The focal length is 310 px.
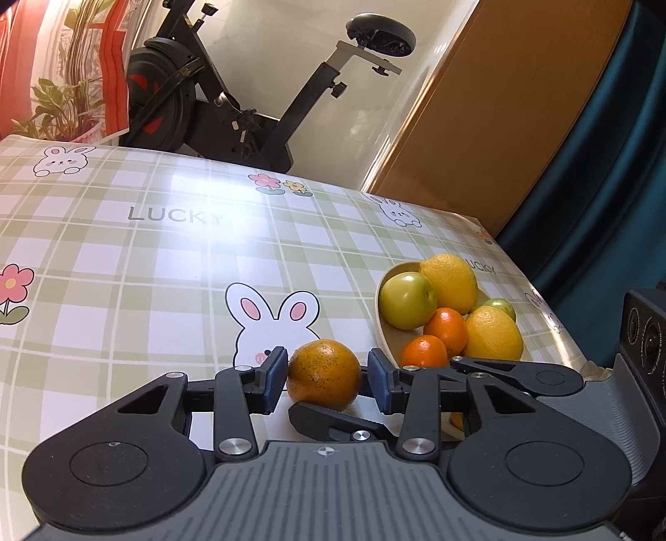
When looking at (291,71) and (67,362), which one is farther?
(291,71)

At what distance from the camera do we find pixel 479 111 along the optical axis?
490mm

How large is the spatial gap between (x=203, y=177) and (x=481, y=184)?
0.551 meters

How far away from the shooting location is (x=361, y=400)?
0.194m

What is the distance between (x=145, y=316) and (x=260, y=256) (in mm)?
112

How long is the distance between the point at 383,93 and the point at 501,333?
123.9cm

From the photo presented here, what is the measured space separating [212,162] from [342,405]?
32.0cm

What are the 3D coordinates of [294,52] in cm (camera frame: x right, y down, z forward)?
(-12.4, -88.7, 96.4)

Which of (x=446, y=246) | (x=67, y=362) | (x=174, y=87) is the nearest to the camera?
(x=67, y=362)

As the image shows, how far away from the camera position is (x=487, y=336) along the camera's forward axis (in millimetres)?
225

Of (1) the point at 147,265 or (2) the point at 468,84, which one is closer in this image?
(1) the point at 147,265

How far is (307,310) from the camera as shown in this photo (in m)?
0.235

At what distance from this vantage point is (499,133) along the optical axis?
1.661ft

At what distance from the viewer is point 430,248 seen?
403 mm

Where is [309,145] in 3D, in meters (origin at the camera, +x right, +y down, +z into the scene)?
(-0.072, -0.582, 1.251)

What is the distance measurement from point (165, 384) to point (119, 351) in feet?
0.311

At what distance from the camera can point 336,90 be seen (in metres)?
0.775

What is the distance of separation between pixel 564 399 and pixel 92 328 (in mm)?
258

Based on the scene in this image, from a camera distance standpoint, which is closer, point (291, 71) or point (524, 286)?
point (524, 286)

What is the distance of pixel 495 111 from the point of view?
18.92 inches

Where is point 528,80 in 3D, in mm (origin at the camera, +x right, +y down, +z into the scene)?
(399, -395, 420)

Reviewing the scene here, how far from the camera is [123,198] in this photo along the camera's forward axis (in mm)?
234

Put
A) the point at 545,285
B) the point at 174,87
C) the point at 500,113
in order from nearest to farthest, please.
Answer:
1. the point at 500,113
2. the point at 545,285
3. the point at 174,87
